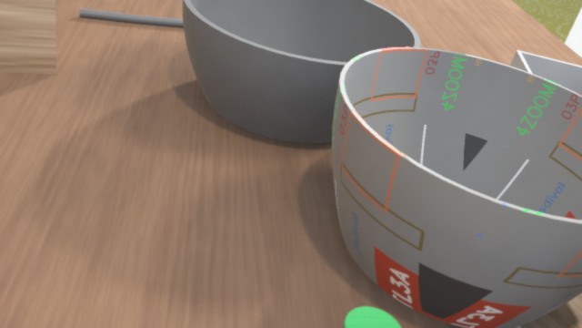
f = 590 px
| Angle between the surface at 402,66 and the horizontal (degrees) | 84° |
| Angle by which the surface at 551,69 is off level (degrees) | 90° |
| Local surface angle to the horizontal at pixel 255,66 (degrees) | 82° |
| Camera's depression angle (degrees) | 32° |
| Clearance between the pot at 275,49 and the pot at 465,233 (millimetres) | 8 mm |
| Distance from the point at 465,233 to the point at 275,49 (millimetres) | 151 mm |
